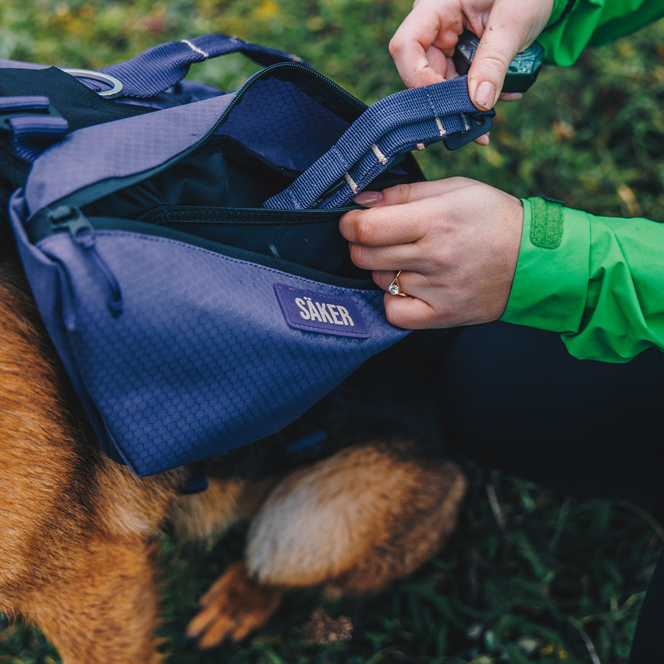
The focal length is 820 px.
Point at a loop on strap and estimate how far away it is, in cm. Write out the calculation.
Position in the image: (381, 142)
Opposite edges: (272, 208), (466, 90)
Size in the image = √((466 − 272)² + (208 − 90)²) = 227 px
True size ≈ 12.7 cm
Depth = focal length × true size ÷ size in the image = 820 × 12.7 ÷ 227 = 45.9 cm
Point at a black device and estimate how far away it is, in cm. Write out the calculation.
Position in the image: (516, 67)
Opposite edges: (455, 50), (538, 72)
Size in the image = √((538 − 455)² + (72 − 50)²) = 86 px
True size ≈ 5.6 cm
Depth = focal length × true size ÷ size in the image = 820 × 5.6 ÷ 86 = 53.4 cm
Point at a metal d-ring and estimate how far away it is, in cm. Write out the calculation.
Position in the image: (98, 77)
Opposite edges: (60, 67), (122, 91)
Size in the image = √((122 − 60)² + (91 − 67)²) = 66 px
True size ≈ 3.8 cm
Depth = focal length × true size ÷ size in the image = 820 × 3.8 ÷ 66 = 47.2 cm
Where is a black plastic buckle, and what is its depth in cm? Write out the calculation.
Position in the image: (471, 134)
Opposite edges: (446, 147), (490, 117)
Size in the image = √((490 − 446)² + (147 − 117)²) = 53 px
True size ≈ 3.2 cm
Depth = focal length × true size ÷ size in the image = 820 × 3.2 ÷ 53 = 49.5 cm
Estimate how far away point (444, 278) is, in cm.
47.5
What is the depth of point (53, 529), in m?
0.474
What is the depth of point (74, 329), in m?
0.387
